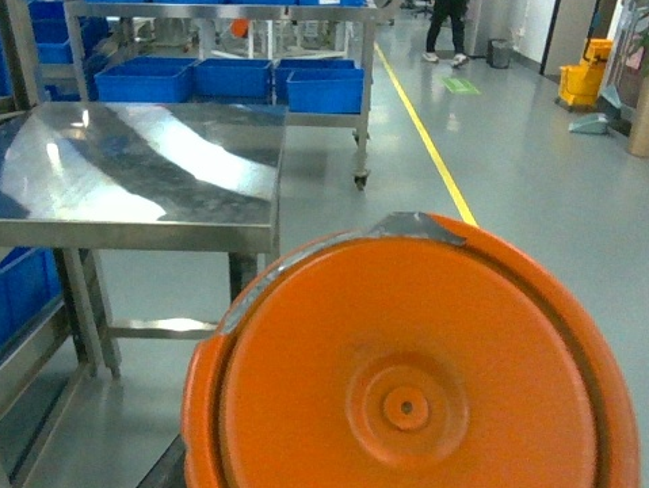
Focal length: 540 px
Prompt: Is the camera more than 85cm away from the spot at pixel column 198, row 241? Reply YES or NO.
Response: NO

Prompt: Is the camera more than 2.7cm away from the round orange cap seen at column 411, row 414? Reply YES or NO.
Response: YES

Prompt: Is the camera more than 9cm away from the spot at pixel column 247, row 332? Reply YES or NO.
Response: NO

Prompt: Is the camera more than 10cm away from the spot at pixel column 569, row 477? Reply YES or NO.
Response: NO

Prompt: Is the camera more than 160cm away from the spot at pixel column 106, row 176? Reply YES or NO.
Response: NO

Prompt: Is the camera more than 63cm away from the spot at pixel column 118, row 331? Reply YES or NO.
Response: YES

